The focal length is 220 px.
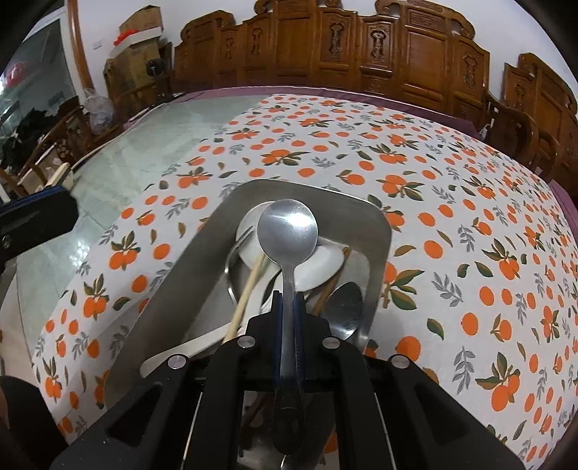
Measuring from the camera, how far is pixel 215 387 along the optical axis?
55mm

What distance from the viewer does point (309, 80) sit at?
3.156ft

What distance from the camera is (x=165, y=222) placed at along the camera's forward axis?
0.234 metres

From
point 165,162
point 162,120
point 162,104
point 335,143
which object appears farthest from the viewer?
point 162,104

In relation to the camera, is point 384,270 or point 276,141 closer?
point 384,270

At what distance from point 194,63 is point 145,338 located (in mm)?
1829

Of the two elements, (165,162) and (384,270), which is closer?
(384,270)

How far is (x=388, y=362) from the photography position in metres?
0.065

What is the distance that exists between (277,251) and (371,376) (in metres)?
0.098

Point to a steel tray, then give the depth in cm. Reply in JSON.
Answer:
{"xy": [378, 231], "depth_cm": 14.9}

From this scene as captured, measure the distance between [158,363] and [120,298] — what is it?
0.356 ft

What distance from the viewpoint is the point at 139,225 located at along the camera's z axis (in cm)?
23.6

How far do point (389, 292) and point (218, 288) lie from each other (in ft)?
0.460

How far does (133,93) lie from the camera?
104.4cm

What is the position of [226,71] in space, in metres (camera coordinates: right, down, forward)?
(-0.403, -1.143, 1.103)

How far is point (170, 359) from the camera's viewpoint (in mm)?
64

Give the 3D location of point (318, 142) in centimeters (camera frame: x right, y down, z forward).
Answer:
(4.7, -15.6, 31.6)

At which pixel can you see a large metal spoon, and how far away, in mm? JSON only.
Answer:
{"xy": [288, 227], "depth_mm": 149}

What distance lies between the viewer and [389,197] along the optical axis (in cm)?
23.0
